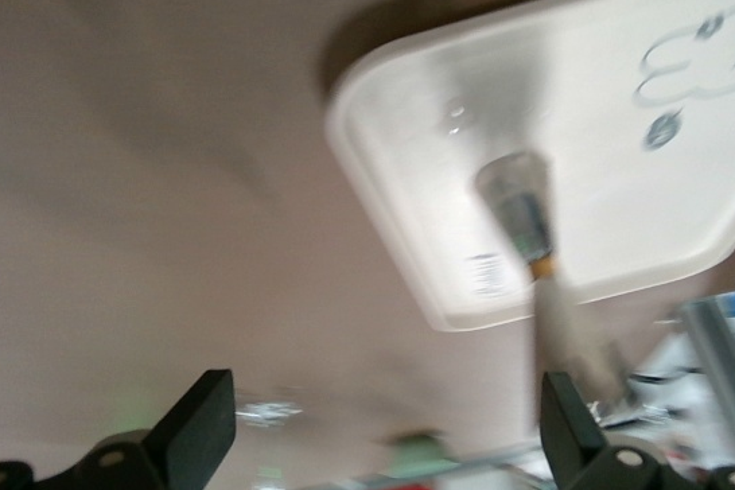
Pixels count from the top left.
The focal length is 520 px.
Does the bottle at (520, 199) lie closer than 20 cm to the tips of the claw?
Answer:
Yep.
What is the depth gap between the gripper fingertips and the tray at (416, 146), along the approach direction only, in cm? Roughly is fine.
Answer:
~6 cm.
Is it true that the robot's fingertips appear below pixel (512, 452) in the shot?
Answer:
Nope.
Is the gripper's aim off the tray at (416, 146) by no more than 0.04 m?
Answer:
Nope.
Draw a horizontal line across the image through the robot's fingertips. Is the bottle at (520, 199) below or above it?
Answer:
Above.
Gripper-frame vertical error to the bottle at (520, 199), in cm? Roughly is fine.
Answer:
6 cm up.
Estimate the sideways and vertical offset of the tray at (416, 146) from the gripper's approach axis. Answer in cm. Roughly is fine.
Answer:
1 cm right, 8 cm up.
